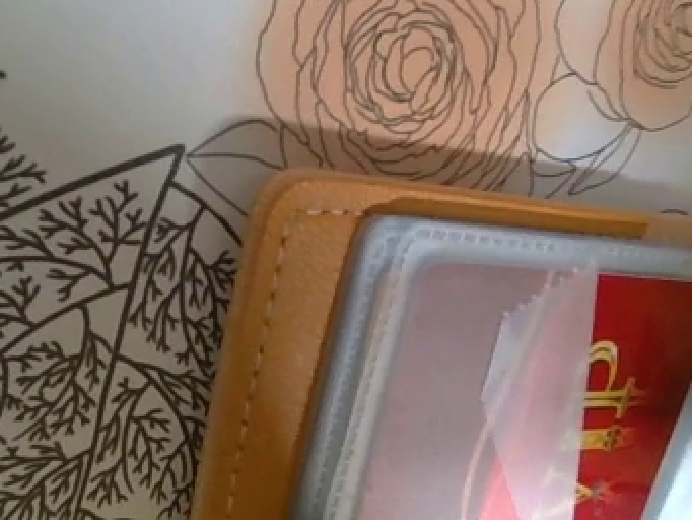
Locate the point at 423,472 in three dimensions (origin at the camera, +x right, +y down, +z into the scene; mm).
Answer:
(9, 26, 96)

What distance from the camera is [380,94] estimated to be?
0.088 meters

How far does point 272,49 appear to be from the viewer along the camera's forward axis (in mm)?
80

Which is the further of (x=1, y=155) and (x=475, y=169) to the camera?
(x=475, y=169)

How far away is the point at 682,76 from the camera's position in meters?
0.112

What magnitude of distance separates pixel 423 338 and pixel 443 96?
28 mm

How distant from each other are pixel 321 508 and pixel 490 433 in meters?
0.024

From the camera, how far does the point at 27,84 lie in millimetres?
69

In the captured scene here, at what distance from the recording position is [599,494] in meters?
0.114

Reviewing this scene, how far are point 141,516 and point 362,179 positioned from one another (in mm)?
45

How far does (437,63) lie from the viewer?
90 mm

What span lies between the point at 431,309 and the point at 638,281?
0.031 metres

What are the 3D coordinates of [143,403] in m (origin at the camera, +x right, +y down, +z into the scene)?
(-0.022, 0.015, 0.084)

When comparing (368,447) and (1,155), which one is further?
(368,447)

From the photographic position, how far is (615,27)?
0.103m

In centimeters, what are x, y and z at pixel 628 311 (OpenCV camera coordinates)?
(3.6, 0.7, 10.4)

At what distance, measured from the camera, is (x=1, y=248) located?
0.072 m

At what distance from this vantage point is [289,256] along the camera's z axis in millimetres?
81

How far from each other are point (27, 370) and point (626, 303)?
0.073 metres
